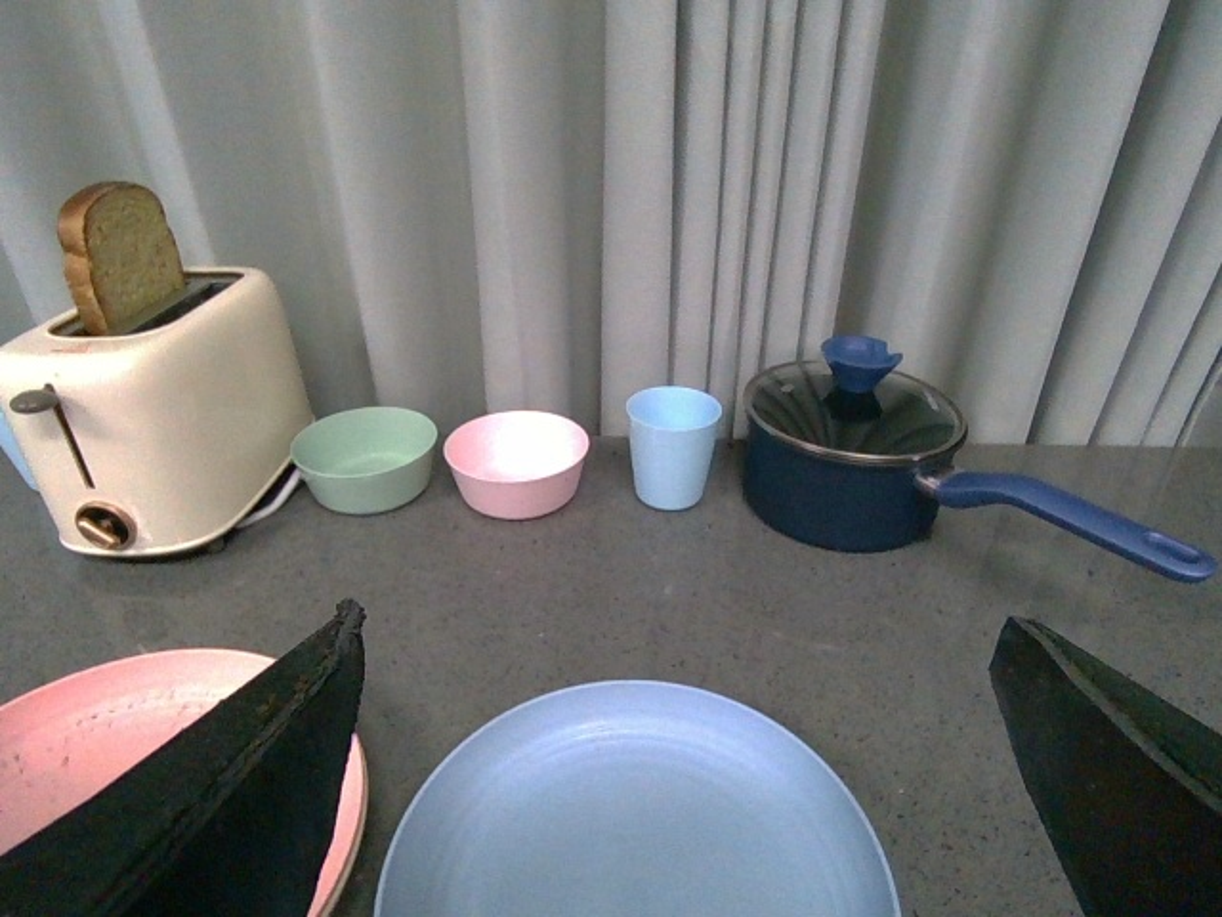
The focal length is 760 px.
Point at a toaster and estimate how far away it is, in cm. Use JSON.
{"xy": [155, 428], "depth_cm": 49.7}
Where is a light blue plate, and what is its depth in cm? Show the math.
Position in the image: (608, 797)
Endpoints: (415, 799), (852, 799)
Size in pixels = 852 − 415 = 437 px
Physical size ≈ 20.7 cm
Distance = focal length × physical size ÷ size in pixels = 760 × 20.7 ÷ 437 = 36.0 cm
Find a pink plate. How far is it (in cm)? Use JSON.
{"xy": [83, 726], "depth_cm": 40.3}
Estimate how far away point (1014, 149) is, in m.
0.60
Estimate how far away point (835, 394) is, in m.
0.59
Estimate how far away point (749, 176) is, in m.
0.59
